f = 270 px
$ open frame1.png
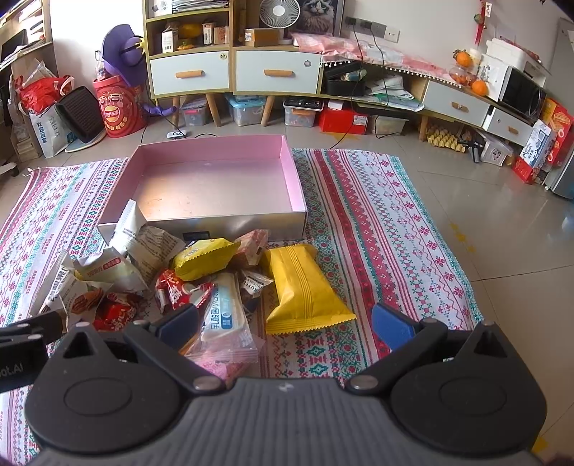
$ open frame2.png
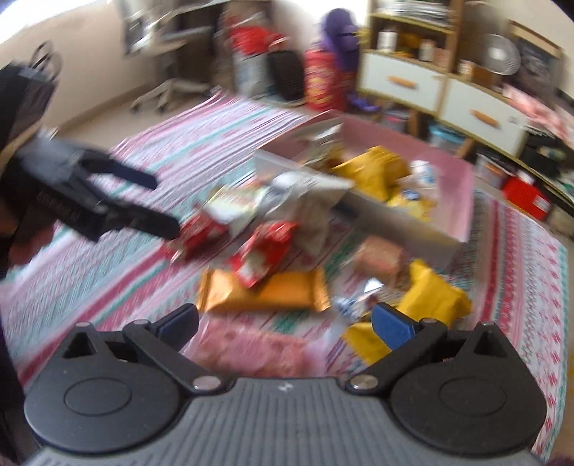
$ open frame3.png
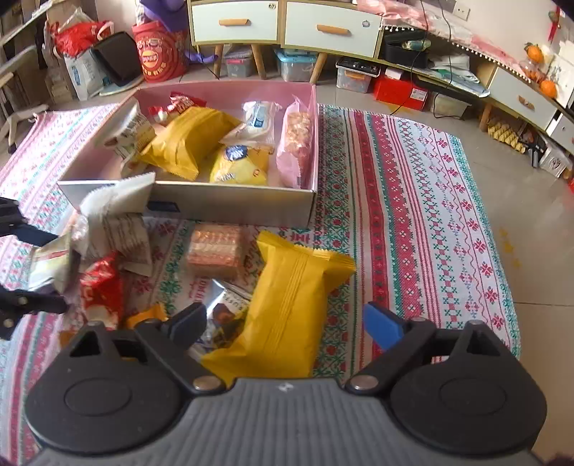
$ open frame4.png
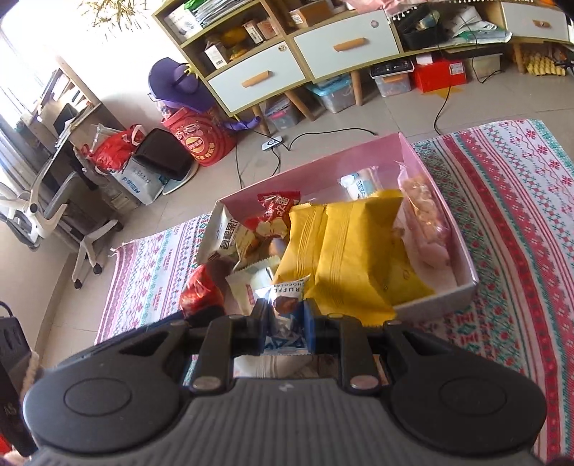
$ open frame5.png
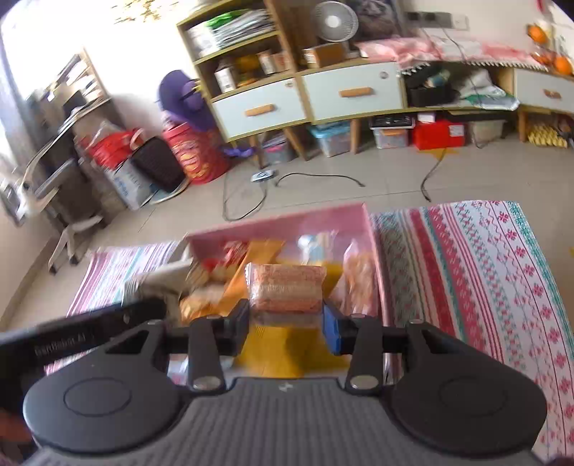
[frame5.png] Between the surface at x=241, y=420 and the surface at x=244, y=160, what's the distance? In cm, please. 142.8 cm
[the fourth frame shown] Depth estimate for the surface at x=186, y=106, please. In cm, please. 104.4 cm
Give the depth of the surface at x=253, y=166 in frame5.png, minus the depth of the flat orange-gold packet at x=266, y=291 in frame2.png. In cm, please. 107.8 cm
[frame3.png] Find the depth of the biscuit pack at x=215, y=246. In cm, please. 18.8 cm
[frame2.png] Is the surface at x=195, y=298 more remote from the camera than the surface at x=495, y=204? no
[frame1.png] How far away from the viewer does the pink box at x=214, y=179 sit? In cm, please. 40.0 cm
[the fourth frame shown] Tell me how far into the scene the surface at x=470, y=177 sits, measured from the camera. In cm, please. 23.8 cm
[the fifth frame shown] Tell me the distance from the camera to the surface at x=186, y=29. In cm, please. 77.4 cm
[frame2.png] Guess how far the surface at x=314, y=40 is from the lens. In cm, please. 114.0 cm
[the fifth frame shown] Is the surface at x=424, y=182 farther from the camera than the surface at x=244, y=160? no
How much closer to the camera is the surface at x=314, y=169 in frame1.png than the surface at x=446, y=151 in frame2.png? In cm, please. 59.1 cm
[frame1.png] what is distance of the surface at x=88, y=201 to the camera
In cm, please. 35.5 cm
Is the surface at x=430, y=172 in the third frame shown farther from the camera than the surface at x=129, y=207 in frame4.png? no
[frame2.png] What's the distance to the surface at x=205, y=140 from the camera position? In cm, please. 42.4 cm
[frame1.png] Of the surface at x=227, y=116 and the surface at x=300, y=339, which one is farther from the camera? the surface at x=227, y=116
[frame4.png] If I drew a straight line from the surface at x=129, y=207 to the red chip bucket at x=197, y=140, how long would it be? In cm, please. 77.8 cm
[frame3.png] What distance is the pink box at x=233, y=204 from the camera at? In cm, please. 20.2 cm
